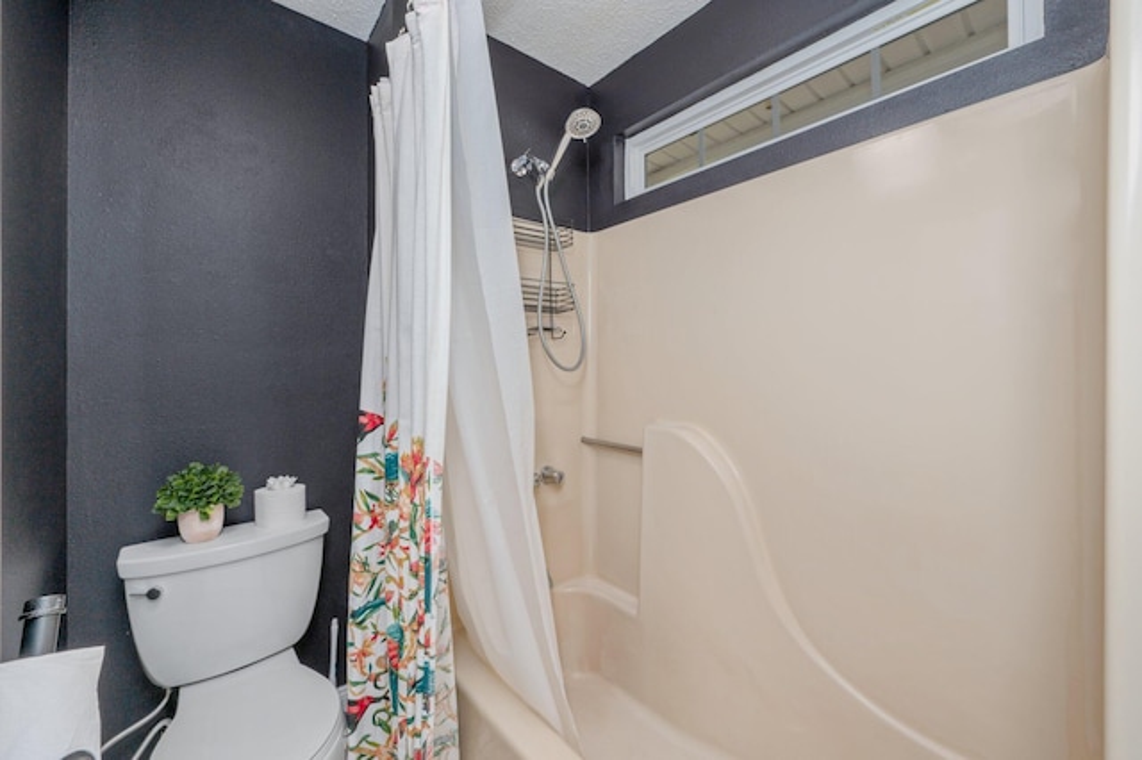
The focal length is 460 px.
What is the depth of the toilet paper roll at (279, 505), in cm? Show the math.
Edge pixels: (253, 505), (306, 505)
Real size ≈ 15.7 cm
Apparent size = 306 − 253 = 53 px
Depth = focal length × real size / apparent size = 460 × 15.7 / 53 = 136.3 cm
